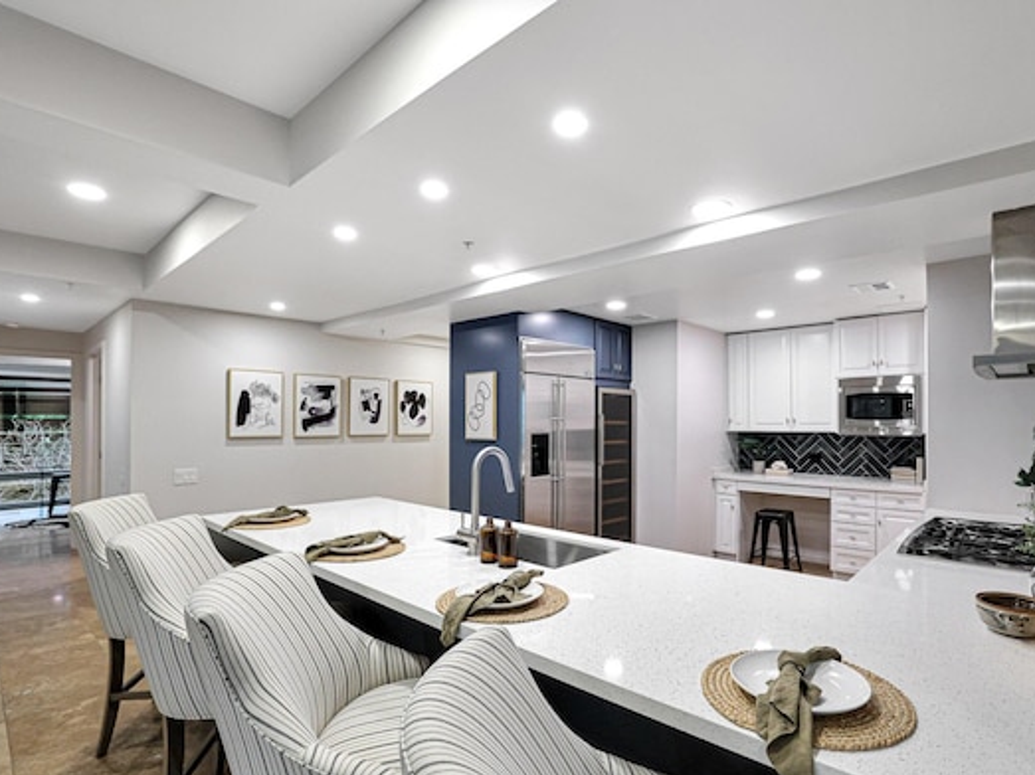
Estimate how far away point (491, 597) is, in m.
1.470
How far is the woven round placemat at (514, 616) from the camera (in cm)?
148.6
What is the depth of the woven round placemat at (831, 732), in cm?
95.5
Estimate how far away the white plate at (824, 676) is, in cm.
106.3
